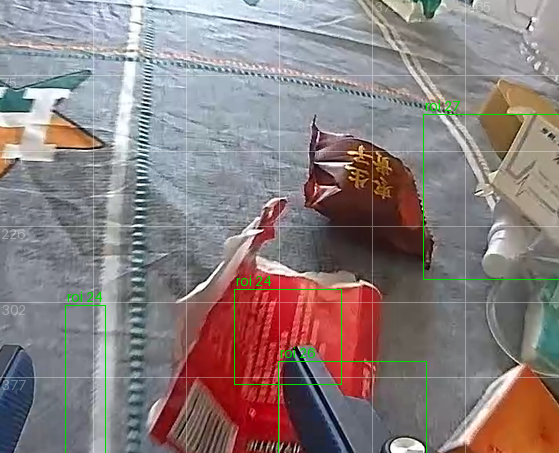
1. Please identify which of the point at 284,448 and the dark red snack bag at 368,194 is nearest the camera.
the point at 284,448
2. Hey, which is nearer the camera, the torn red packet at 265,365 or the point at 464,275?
the torn red packet at 265,365
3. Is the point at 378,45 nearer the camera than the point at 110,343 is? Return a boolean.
false
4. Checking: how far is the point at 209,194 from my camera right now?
~20.2 centimeters
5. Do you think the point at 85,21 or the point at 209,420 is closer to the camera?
the point at 209,420
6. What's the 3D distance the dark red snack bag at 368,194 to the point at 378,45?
~22.3 centimeters
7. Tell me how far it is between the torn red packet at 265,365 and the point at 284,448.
~2.9 centimeters
